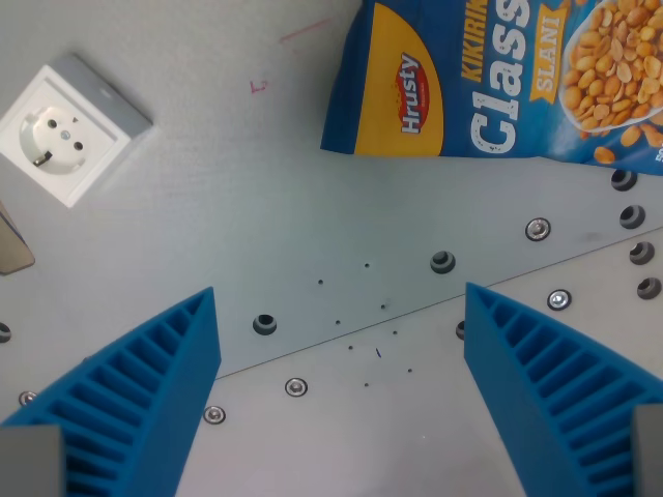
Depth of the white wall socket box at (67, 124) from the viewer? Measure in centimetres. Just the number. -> 37.5
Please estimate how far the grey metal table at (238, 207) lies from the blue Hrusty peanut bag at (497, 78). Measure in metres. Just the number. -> 0.188
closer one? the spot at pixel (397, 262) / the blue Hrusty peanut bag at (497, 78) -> blue Hrusty peanut bag at (497, 78)
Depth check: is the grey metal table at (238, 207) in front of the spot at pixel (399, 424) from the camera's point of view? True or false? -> True
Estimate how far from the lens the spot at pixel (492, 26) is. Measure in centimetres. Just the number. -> 36.8
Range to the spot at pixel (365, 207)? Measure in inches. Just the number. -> 17.2
